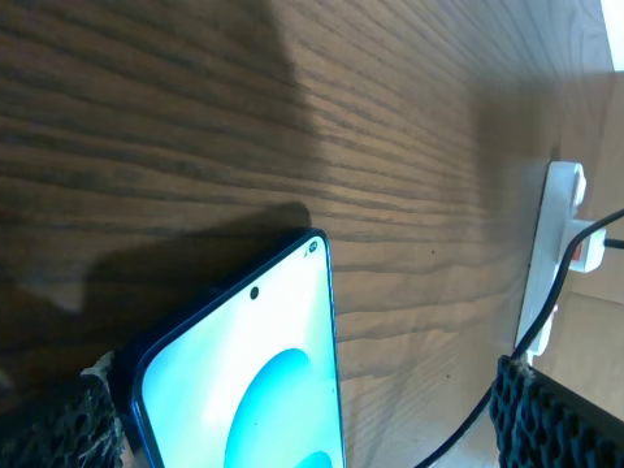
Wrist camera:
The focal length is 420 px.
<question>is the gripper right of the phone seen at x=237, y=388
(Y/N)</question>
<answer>Y</answer>
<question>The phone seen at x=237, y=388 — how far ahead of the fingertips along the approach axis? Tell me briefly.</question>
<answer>The approach-axis offset between the TCP and the phone seen at x=237, y=388 is 0.3 inches.</answer>
